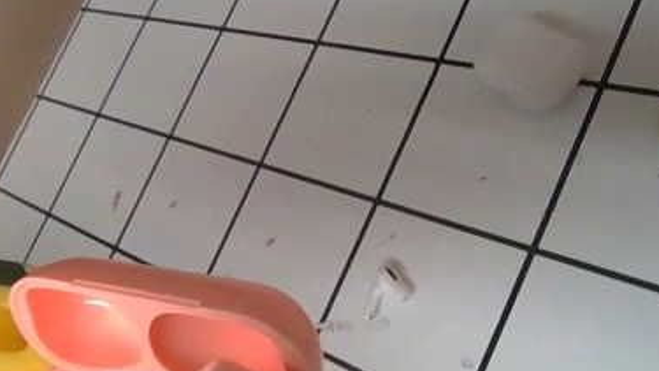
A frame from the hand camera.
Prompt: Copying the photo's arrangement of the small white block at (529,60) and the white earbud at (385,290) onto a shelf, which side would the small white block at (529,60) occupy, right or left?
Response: Right

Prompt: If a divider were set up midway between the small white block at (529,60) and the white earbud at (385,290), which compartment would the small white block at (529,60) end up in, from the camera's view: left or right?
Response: Right

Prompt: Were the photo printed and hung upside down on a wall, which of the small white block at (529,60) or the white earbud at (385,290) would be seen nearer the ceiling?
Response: The white earbud

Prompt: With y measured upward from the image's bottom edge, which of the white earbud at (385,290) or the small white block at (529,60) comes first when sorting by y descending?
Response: The small white block

